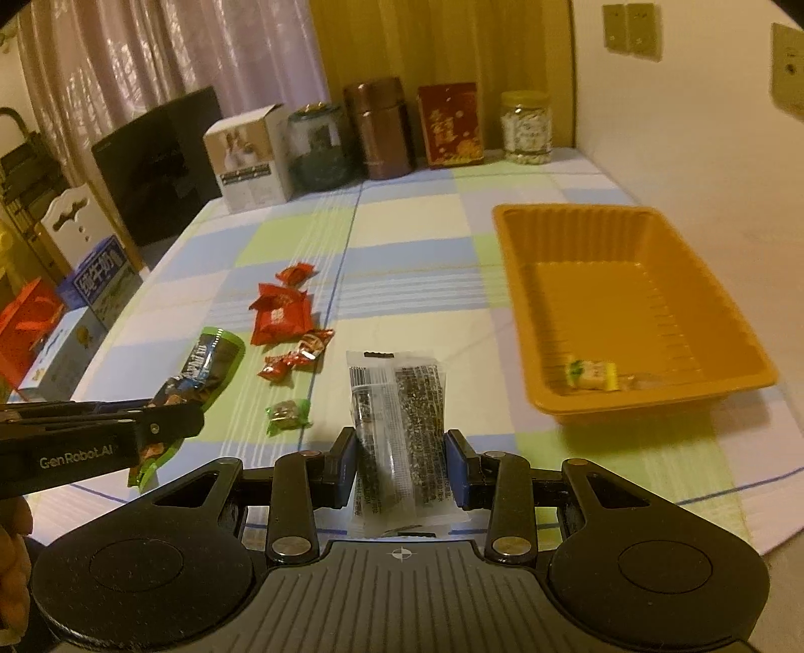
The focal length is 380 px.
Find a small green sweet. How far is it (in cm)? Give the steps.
Pixel: (286, 414)
Edges: (267, 421), (309, 410)
Size in the image = sqrt((309 - 267)^2 + (421 - 410)^2) = 43 px
Real size: about 3.8 cm
Distance = focal length * real size / size in the image = 380 * 3.8 / 43 = 33.6 cm
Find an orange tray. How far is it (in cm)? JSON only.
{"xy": [648, 396], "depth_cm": 19.8}
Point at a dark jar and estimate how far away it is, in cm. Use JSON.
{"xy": [318, 148], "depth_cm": 61.4}
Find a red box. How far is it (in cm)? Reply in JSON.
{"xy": [449, 125], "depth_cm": 59.2}
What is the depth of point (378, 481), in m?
0.130
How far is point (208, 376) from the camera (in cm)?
19.5
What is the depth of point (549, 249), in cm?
39.9
